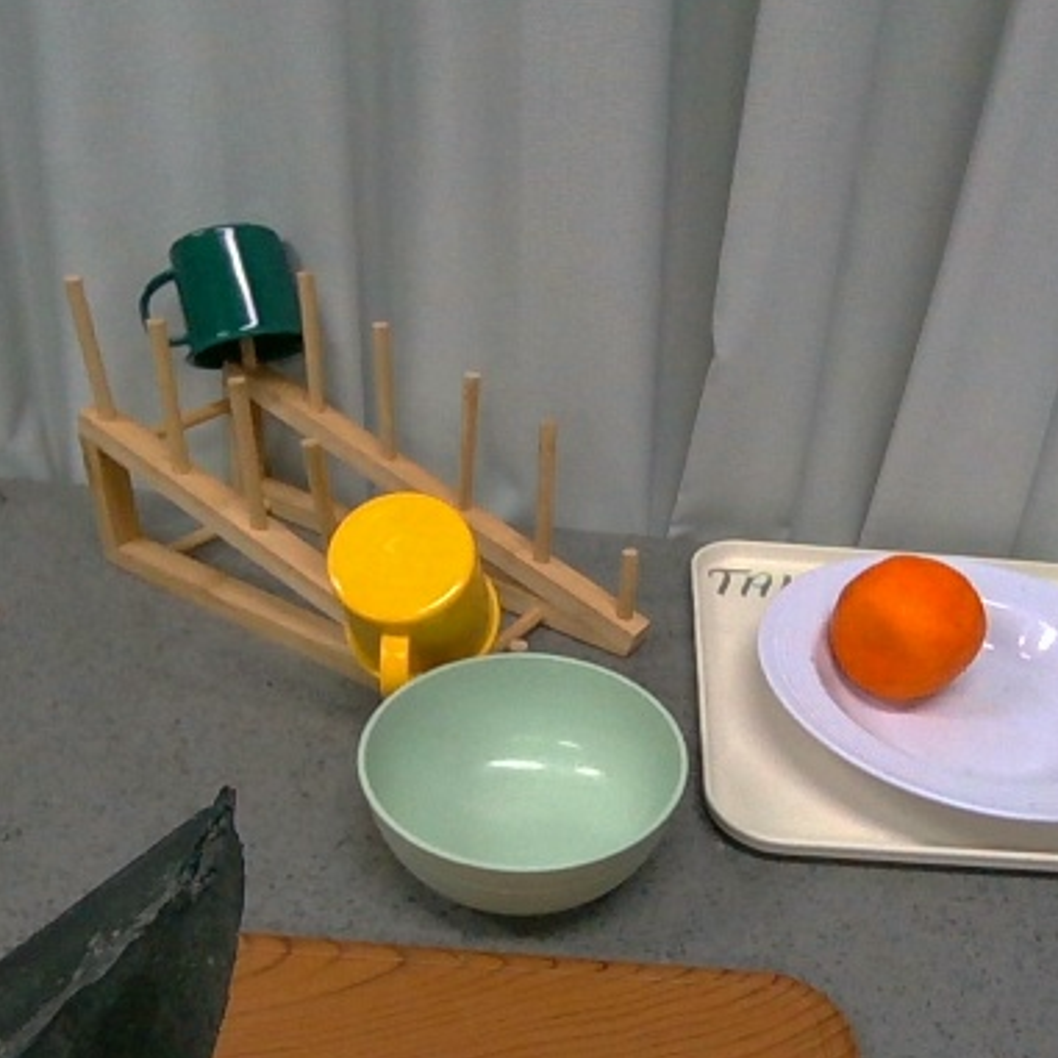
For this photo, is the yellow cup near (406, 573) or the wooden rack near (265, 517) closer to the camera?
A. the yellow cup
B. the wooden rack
A. the yellow cup
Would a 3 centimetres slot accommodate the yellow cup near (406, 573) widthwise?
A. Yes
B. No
B. No
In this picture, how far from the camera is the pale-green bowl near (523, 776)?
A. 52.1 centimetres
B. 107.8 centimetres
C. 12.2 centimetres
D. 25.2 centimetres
A. 52.1 centimetres
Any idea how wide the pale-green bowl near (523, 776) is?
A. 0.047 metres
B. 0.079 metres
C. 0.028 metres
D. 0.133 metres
D. 0.133 metres
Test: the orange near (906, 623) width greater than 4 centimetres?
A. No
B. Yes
B. Yes
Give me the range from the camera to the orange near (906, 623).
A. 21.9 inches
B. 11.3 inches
A. 21.9 inches
